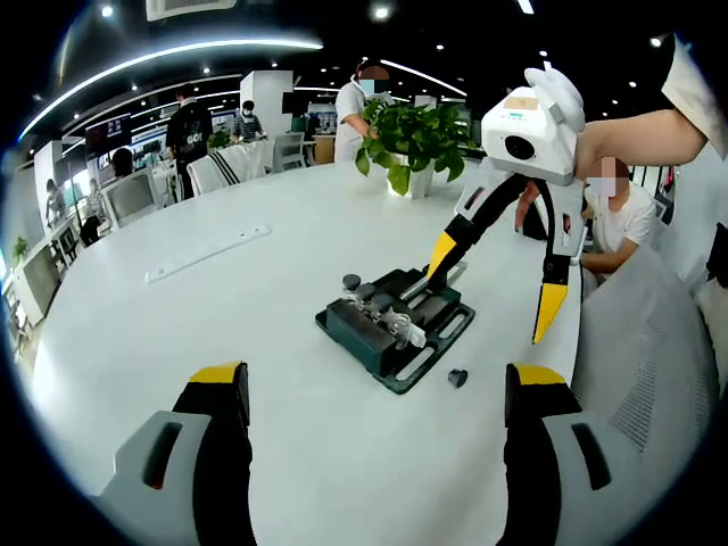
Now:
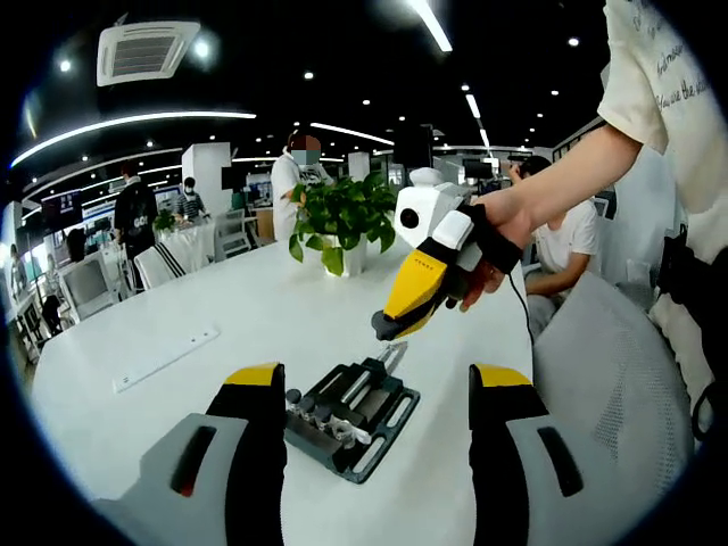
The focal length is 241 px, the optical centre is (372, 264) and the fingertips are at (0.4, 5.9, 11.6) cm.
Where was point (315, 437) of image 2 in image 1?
[367, 329]
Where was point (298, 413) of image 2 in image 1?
[352, 302]
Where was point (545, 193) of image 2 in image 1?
[626, 142]
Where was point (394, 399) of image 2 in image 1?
[449, 311]
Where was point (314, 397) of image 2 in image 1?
[374, 286]
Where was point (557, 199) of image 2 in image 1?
[637, 152]
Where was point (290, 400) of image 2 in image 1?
[346, 286]
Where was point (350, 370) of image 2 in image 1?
[409, 274]
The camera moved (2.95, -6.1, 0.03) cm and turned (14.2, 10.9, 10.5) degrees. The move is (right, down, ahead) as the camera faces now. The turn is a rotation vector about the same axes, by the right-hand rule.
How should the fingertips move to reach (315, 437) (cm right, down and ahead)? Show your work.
Match in image 1: (367, 329)
Lens distortion: too large to triangulate
Depth ~ 19.0 cm
Right of the camera ~ -5.7 cm
Down from the camera ~ 17.3 cm
From the fingertips = (right, down, depth) - fingertips = (-5.7, 17.3, 19.0) - (0.4, 5.9, 11.6) = (-6.1, 11.4, 7.4) cm
Would the fingertips close on that exact spot? no
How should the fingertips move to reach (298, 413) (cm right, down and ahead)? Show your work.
Match in image 1: (352, 302)
Lens distortion: too large to triangulate
Depth ~ 21.8 cm
Right of the camera ~ -8.1 cm
Down from the camera ~ 16.3 cm
From the fingertips = (right, down, depth) - fingertips = (-8.1, 16.3, 21.8) - (0.4, 5.9, 11.6) = (-8.5, 10.4, 10.2) cm
Would the fingertips close on that exact spot? no
